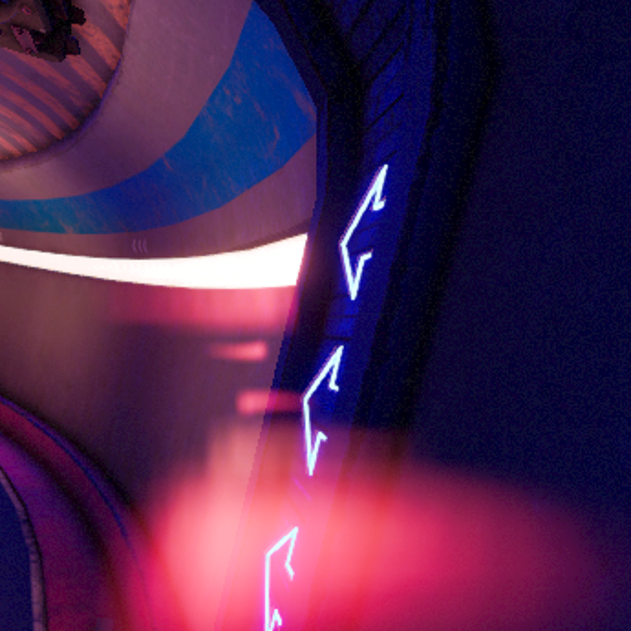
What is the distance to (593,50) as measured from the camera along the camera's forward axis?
2.59 meters

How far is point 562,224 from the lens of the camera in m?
2.45

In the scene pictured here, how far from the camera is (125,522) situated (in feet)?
47.1

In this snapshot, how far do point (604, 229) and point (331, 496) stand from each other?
1.91m

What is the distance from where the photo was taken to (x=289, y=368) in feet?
17.4

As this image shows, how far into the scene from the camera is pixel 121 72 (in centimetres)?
1098

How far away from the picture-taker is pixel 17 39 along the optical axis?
1006 cm

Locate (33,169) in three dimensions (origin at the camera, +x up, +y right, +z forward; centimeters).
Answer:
(521, -1028, 2082)

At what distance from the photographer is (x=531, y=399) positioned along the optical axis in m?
2.31

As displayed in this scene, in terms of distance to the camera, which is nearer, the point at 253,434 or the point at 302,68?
the point at 302,68

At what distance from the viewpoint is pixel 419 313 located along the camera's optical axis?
334 cm

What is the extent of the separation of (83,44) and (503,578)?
1293cm

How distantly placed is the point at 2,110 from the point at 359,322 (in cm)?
1873

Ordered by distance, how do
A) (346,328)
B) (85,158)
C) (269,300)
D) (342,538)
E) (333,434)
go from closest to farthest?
(342,538) → (333,434) → (346,328) → (269,300) → (85,158)

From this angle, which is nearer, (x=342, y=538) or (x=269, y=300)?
(x=342, y=538)

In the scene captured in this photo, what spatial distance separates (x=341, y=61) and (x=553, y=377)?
4.11 m

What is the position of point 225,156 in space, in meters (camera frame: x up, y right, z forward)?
(2.82, -1.69, 10.85)

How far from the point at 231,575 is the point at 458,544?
137 inches

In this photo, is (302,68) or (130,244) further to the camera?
(130,244)

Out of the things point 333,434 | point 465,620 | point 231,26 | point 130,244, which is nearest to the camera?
point 465,620

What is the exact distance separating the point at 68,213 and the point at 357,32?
2042 centimetres

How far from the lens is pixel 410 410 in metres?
3.27

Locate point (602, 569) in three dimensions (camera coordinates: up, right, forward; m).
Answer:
(-0.76, 0.84, 1.76)
